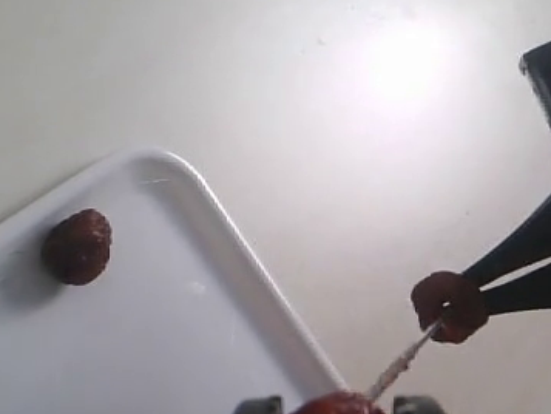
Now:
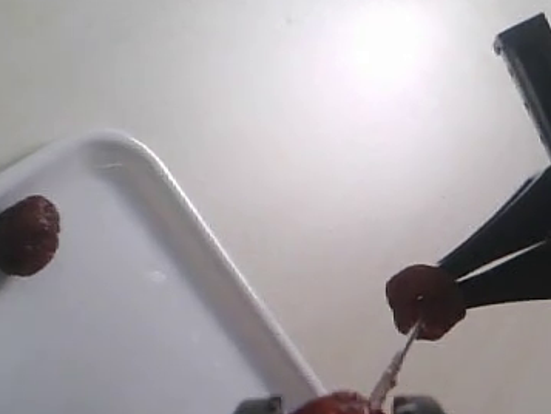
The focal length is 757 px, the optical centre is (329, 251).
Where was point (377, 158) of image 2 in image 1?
[404, 175]
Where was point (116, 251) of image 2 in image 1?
[160, 262]
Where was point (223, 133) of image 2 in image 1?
[259, 151]
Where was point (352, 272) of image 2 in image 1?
[380, 285]
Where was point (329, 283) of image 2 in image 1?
[358, 295]
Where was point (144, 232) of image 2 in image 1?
[186, 245]
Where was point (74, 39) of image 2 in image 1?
[123, 62]
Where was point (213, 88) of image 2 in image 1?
[250, 108]
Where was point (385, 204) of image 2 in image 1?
[411, 220]
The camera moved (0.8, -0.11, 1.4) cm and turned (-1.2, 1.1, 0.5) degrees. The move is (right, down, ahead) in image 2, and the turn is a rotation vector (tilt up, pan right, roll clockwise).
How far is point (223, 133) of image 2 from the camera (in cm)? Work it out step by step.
Match in image 1: (259, 151)
Lens distortion: small
With the camera's turn undone = (259, 151) rotated by (1.2, -1.1, -0.5) degrees = (243, 135)
Disparity in x = 243 - 223 = 20 px
Pixels from centre = 243 - 329 = -86 px
Depth = (focal length · move right - pixels from centre · move ahead) / disparity = (757 · 0.8 - (-86) · 1.4) / 20 = (605.6 - (-120.4)) / 20 = 726 / 20 = 36.3 cm
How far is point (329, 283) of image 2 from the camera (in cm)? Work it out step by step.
Match in image 1: (358, 295)
Lens distortion: small
With the camera's turn undone = (358, 295) rotated by (1.2, -1.1, -0.5) degrees = (344, 279)
Disparity in x = 344 - 329 = 15 px
Pixels from centre = 344 - 329 = 15 px
Depth = (focal length · move right - pixels from centre · move ahead) / disparity = (757 · 0.8 - 15 · 1.4) / 15 = (605.6 - 21) / 15 = 584.6 / 15 = 39.0 cm
